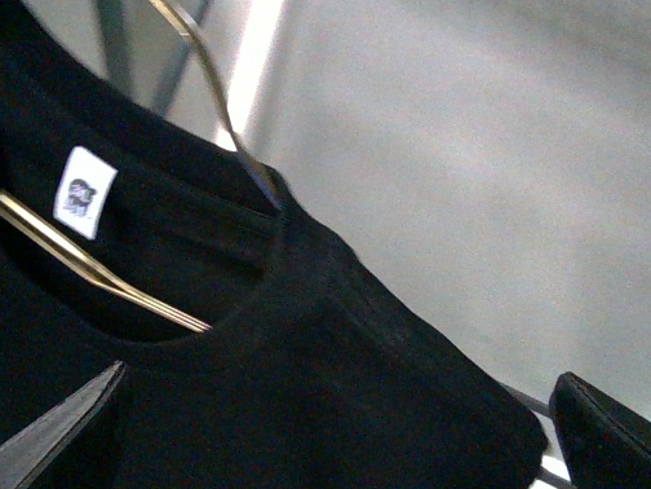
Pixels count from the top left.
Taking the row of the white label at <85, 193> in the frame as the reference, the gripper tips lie below it.
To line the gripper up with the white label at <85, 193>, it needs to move 0.084 metres to the left.
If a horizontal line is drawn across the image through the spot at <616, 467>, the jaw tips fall above it.
